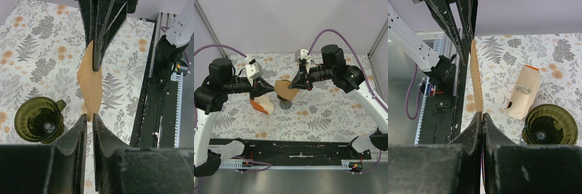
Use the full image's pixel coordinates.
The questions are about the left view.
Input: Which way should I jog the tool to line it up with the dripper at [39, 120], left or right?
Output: Left.
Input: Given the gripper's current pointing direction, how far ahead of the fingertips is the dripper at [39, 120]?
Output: Roughly 142 millimeters ahead of the tips.
